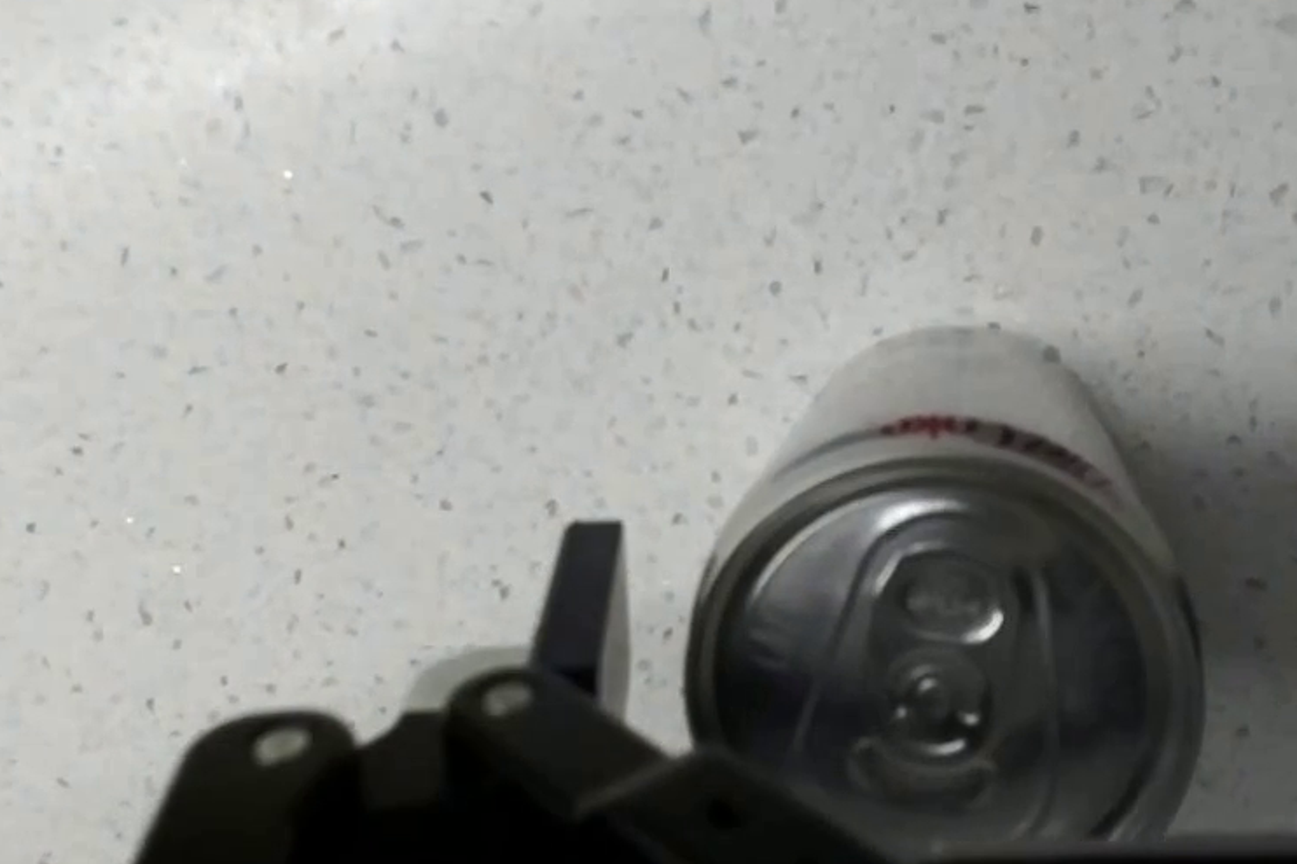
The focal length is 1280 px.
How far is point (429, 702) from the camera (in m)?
0.260
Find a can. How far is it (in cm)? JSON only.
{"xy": [939, 639], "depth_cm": 14.6}
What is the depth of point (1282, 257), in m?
0.219
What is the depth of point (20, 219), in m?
0.261
